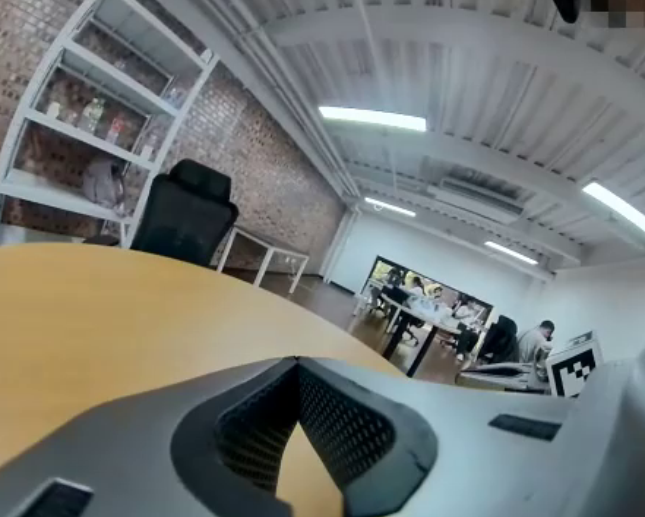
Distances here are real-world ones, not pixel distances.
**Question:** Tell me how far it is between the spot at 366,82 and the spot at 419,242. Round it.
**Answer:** 3.3 metres.

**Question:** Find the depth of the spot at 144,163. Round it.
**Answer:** 1.0 metres.

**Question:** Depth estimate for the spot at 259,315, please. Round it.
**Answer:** 0.5 metres.

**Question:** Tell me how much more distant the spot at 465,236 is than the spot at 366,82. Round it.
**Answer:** 2.2 metres.

